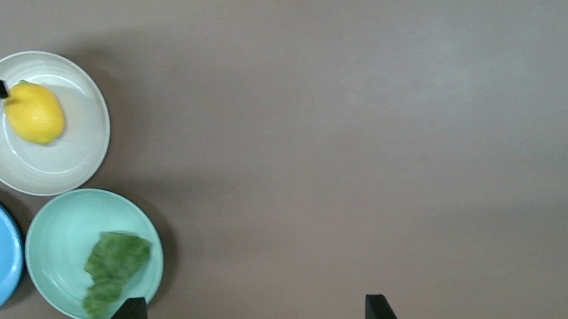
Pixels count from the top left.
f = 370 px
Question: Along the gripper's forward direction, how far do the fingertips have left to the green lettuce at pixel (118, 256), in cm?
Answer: Only counting the approach direction, the green lettuce at pixel (118, 256) is forward of the fingertip plane by 34.0 cm.

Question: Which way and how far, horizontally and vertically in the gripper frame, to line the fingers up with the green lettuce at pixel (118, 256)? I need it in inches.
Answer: To line the gripper up with the green lettuce at pixel (118, 256) in its own frame, it should move 8.4 in to the left and 4.1 in down.

